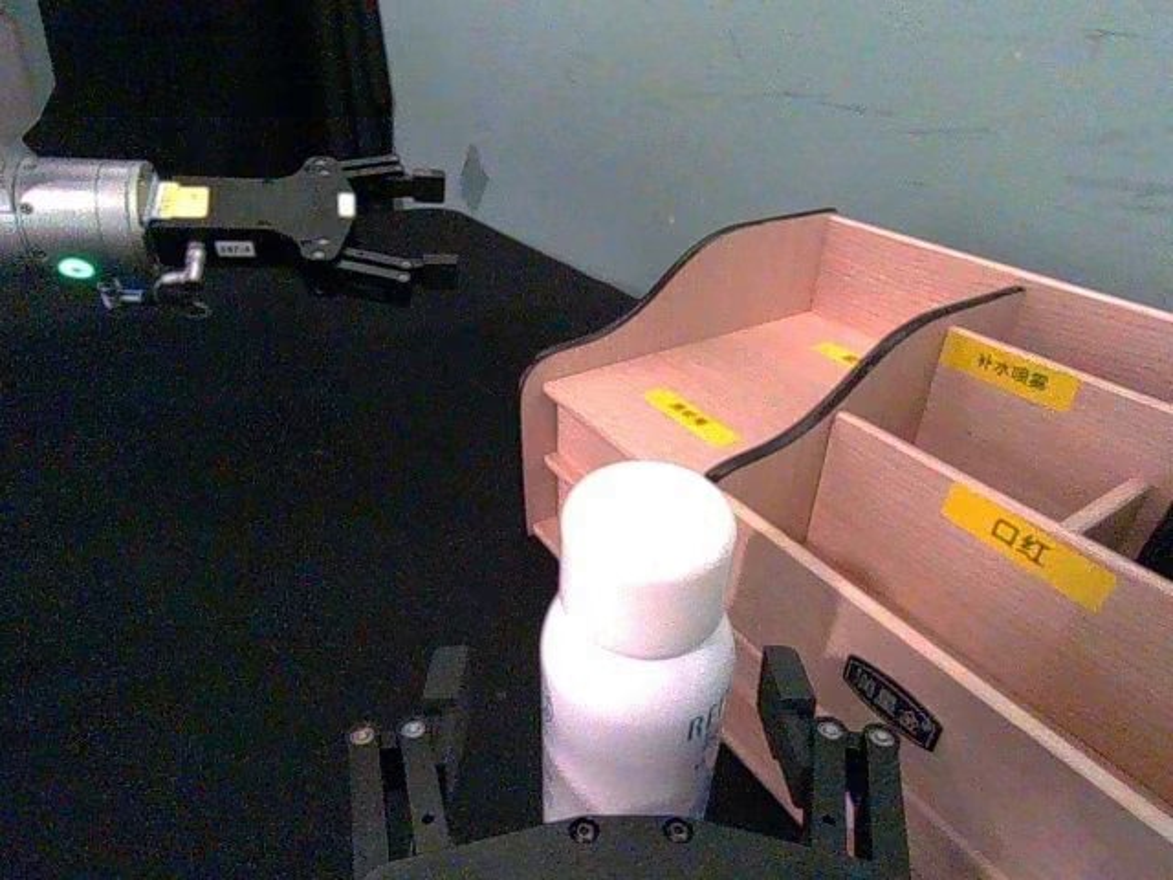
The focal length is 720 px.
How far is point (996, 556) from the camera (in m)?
0.220
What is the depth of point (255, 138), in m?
0.878
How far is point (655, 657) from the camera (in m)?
0.144
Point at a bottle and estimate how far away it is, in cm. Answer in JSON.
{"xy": [636, 633], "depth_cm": 14.0}
